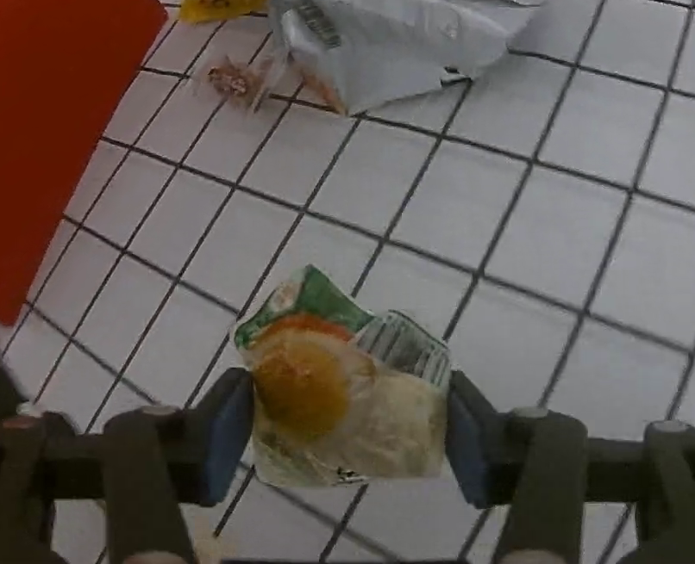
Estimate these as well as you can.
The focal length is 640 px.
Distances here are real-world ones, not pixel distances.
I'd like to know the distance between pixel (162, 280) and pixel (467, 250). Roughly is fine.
The straight-line distance between pixel (162, 280) and pixel (467, 250) is 13 cm.
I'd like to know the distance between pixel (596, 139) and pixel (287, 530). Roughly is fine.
The straight-line distance between pixel (596, 139) and pixel (287, 530) is 17 cm.
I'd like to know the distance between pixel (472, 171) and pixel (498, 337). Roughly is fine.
The straight-line distance between pixel (472, 171) and pixel (498, 337) is 6 cm.
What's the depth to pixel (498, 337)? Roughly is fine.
The distance between the camera and pixel (498, 337) comes out to 20 cm.
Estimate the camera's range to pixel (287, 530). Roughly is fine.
The z-distance from the camera to pixel (287, 530) is 20 cm.
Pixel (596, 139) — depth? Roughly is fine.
The image puts pixel (596, 139) at a depth of 22 cm.
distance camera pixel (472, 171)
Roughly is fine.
Seen from the camera, pixel (472, 171) lies at a depth of 23 cm.
